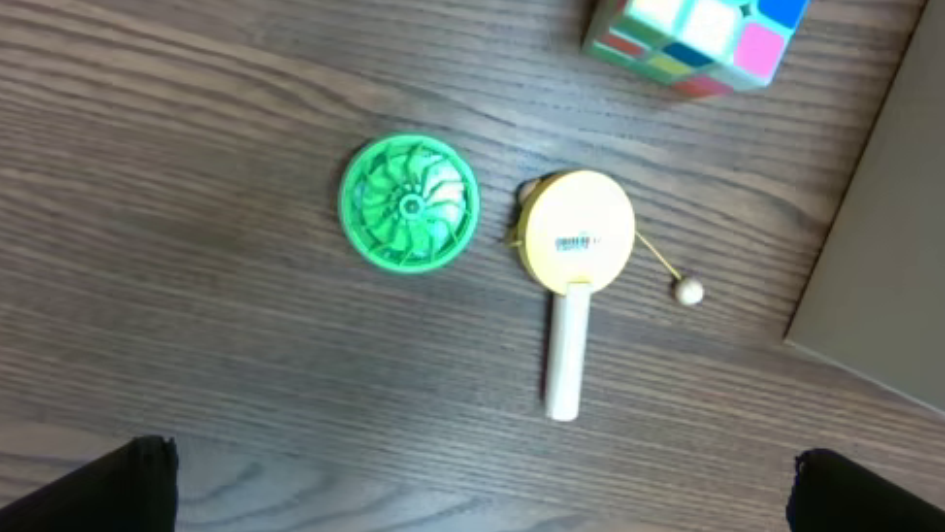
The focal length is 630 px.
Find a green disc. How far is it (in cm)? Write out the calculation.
Pixel: (410, 197)
Endpoints: (340, 203), (478, 203)
Apparent span = 478 − 340 = 138 px
Real span ≈ 5.0 cm
Depth = focal length × real span ÷ apparent span = 630 × 5.0 ÷ 138 = 22.8 cm
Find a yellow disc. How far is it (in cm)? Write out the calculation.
Pixel: (577, 218)
Endpoints: (569, 174), (581, 282)
Apparent span = √((581 − 569)² + (282 − 174)²) = 109 px
Real span ≈ 4.3 cm
Depth = focal length × real span ÷ apparent span = 630 × 4.3 ÷ 109 = 24.9 cm
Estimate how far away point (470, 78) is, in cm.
25.1
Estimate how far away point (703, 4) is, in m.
0.203
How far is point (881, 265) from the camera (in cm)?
25.0
